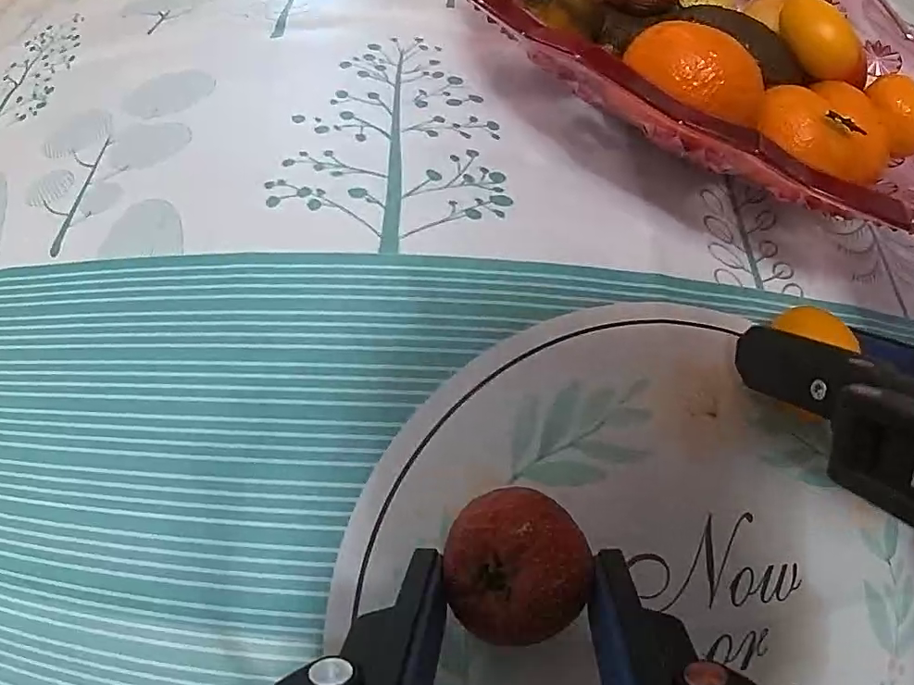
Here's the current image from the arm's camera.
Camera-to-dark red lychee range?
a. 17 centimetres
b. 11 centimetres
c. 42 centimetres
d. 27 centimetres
b.
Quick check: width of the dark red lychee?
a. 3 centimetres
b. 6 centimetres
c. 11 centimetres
a.
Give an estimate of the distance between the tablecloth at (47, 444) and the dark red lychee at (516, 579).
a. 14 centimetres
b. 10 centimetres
a.
